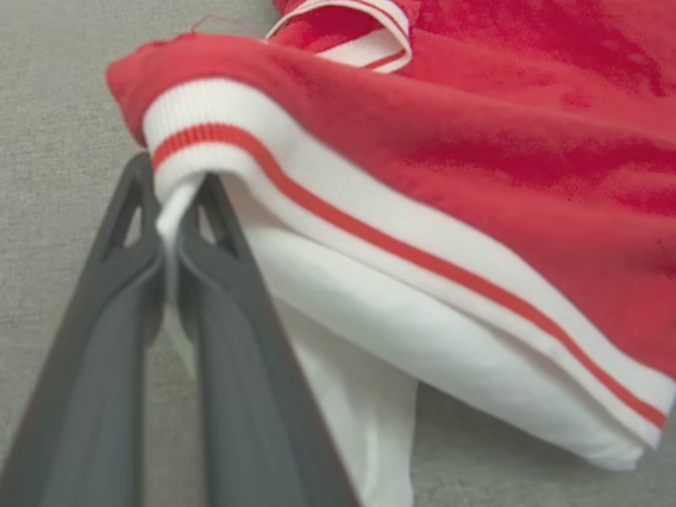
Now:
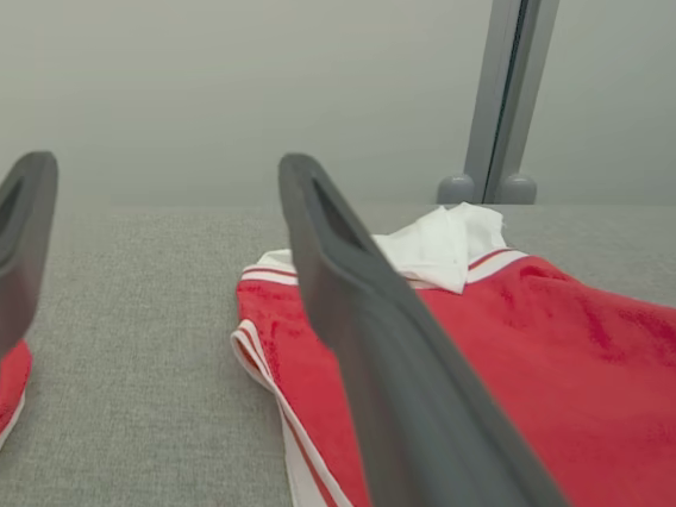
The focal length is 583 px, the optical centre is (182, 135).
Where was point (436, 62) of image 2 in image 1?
out of view
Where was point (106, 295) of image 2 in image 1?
out of view
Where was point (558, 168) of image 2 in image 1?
out of view
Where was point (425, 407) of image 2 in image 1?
on the gripper
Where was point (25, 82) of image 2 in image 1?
out of view
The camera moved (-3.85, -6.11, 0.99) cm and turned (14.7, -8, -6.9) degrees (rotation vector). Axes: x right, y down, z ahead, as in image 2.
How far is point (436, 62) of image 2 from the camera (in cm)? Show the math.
Same point in image 1: out of view, so can't triangulate
Estimated depth ≈ 63.4 cm
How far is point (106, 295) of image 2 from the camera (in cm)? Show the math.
Same point in image 1: out of view, so can't triangulate
Estimated depth ≈ 32.7 cm
